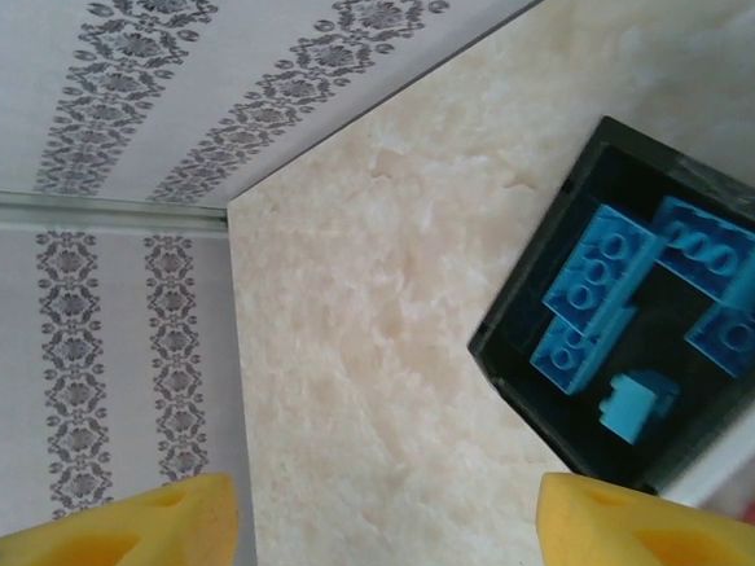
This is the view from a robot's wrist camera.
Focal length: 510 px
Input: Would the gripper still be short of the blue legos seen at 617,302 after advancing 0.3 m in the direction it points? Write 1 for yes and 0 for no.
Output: 0
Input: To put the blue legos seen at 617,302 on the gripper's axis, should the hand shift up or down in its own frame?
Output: down
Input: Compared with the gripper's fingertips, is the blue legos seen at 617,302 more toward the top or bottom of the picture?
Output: top
